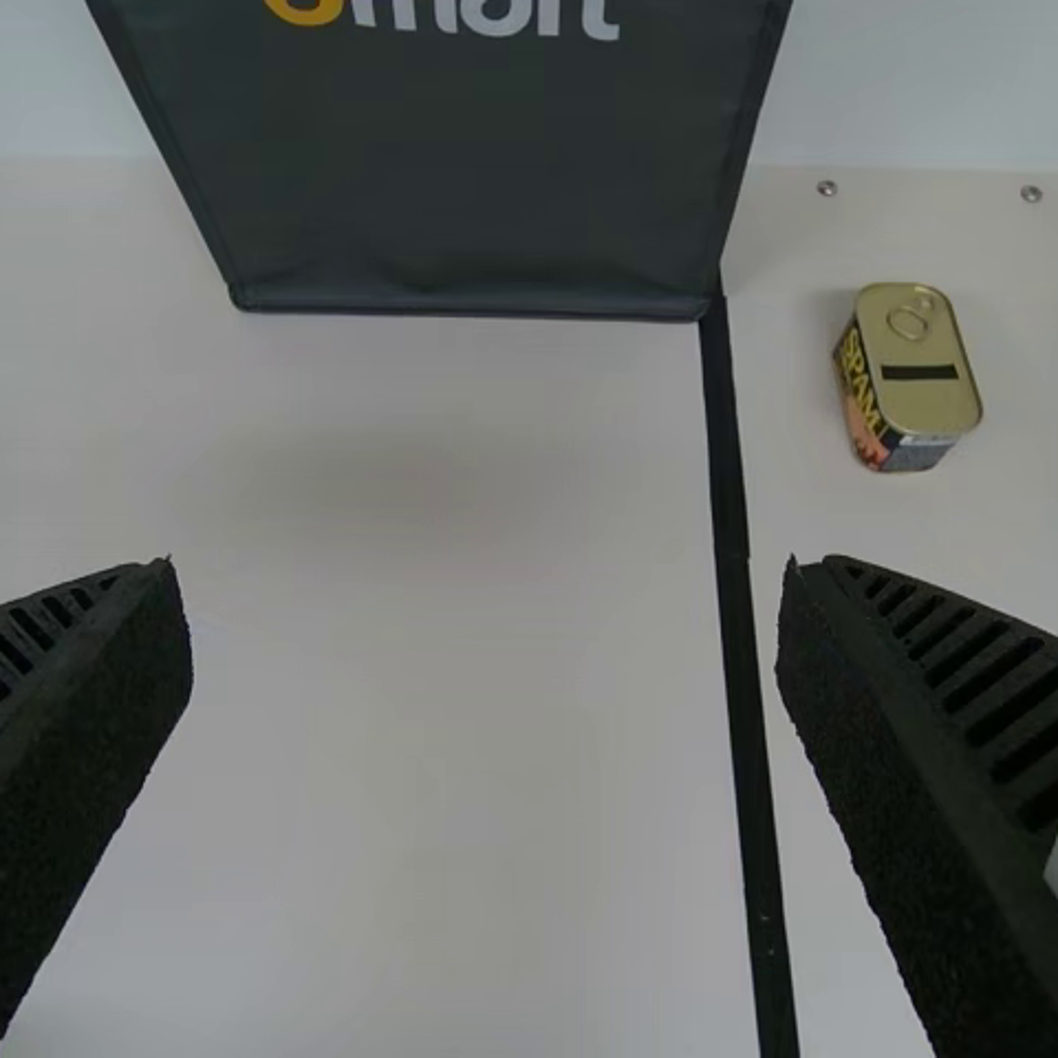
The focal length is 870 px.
Operator: x, y, z in mm of the black strip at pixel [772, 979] relative to the camera (x right, y down, z forward)?
Robot: (101, 201, 382)
